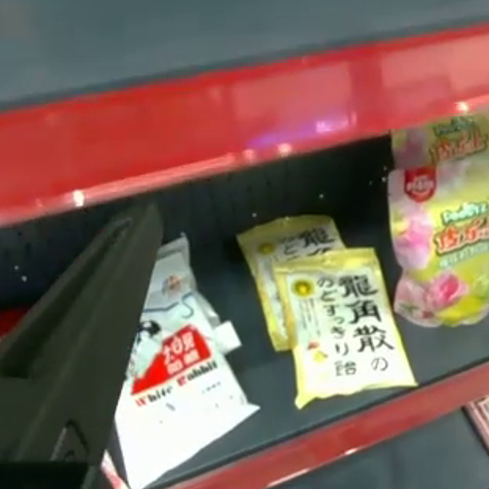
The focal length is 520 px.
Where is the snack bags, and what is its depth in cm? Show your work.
Pixel: (341, 315)
Opposite edges: (288, 332), (392, 312)
Size in the image = √((392 - 288)² + (332 - 312)²) = 106 px
Actual size ≈ 12.3 cm
Distance = focal length · actual size / size in the image = 520 · 12.3 / 106 = 60.3 cm
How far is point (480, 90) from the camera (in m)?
0.255
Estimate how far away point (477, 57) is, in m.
0.249
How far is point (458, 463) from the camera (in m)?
0.901
